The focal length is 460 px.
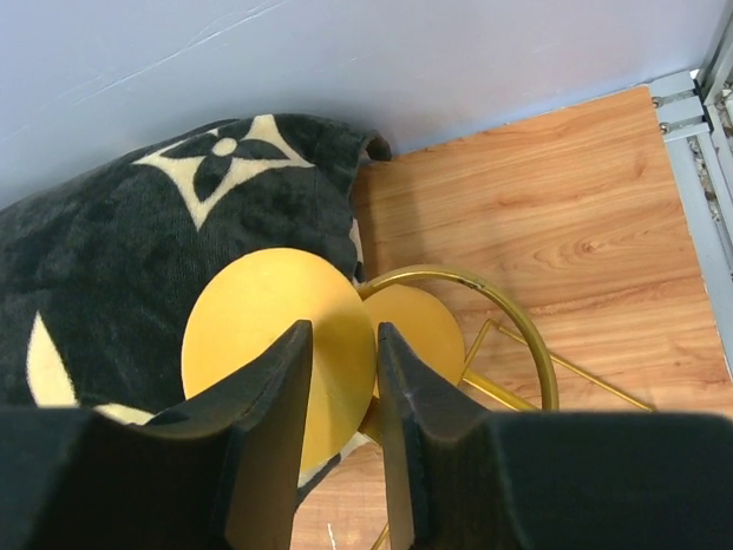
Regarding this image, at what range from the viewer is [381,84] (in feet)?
1.418

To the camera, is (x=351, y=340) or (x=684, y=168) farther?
(x=684, y=168)

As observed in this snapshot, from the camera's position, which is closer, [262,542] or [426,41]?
[262,542]

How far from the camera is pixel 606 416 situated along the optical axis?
0.033 meters

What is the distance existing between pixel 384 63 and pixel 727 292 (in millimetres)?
363

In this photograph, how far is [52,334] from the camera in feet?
1.139

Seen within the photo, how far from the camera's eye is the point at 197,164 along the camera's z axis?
38.3 cm

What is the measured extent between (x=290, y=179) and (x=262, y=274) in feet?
0.887

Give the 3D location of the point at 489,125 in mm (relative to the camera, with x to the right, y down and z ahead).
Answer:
(135, -165, 505)

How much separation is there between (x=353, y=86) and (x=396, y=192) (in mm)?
140

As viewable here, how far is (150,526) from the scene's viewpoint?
1.72 inches

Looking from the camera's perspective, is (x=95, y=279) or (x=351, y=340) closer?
(x=351, y=340)

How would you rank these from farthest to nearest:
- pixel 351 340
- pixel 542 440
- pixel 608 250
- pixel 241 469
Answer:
1. pixel 608 250
2. pixel 351 340
3. pixel 241 469
4. pixel 542 440

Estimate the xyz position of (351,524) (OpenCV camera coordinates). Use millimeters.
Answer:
(-16, 256, 469)

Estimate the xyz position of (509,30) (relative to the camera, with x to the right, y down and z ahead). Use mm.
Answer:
(119, -205, 380)

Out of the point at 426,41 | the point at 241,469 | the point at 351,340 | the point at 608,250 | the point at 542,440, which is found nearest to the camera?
the point at 542,440

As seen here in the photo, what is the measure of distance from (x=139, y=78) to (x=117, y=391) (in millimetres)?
267

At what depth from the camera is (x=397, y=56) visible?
399 millimetres

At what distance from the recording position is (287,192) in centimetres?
40.4

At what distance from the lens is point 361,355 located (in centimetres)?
14.6

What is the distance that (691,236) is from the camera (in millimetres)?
403

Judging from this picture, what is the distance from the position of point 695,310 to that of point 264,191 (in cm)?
38.2

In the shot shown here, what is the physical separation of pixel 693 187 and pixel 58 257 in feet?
1.837
